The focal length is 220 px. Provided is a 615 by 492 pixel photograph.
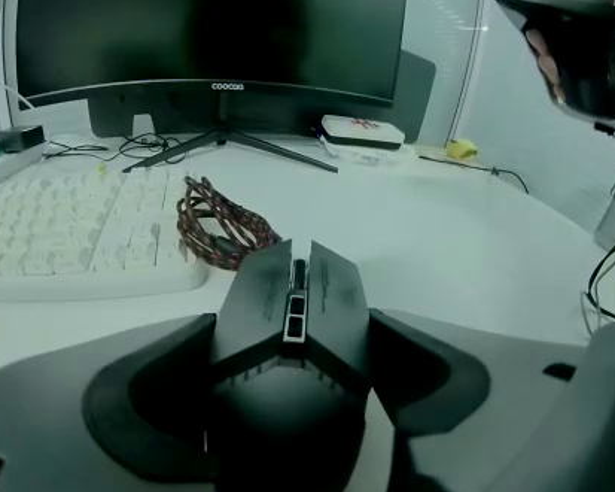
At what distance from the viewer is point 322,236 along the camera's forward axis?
21.1cm

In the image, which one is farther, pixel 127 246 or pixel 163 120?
pixel 163 120

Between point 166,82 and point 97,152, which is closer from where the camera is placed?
point 166,82

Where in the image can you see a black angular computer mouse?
(294,304)

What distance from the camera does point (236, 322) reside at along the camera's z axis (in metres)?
0.10

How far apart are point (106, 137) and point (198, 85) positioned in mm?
245

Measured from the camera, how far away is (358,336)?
99mm

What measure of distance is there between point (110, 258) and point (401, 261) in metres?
0.22

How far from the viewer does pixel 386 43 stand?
0.29m

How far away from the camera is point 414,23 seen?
1.296 feet

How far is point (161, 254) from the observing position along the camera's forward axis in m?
0.13

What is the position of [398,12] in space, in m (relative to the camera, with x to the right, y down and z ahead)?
(0.174, -0.405, 0.258)

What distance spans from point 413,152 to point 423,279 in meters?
0.35

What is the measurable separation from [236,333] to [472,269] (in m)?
0.23

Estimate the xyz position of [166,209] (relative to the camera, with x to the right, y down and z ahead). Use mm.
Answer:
(-111, -26, 155)

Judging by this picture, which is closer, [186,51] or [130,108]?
[186,51]

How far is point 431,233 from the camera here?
0.803 ft

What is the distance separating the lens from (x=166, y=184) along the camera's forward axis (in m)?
0.18
